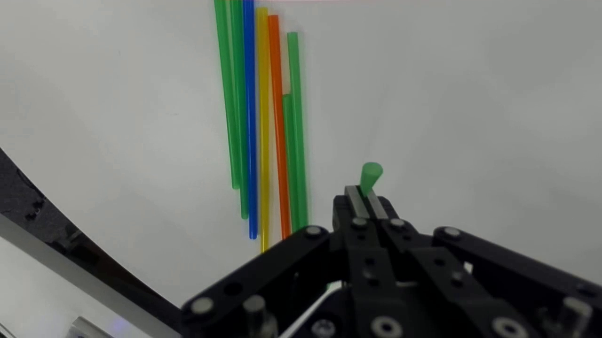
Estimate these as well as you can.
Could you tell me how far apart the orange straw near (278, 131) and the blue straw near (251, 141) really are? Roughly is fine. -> Around 3 centimetres, point to point.
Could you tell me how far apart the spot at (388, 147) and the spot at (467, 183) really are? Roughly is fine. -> Around 7 centimetres, point to point.
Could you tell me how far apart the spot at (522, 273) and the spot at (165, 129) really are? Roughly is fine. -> Around 29 centimetres, point to point.
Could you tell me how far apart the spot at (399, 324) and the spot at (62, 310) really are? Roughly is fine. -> Around 60 centimetres, point to point.
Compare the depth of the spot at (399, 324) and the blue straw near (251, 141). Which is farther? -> My answer is the blue straw near (251, 141).
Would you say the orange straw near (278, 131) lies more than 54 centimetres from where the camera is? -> no
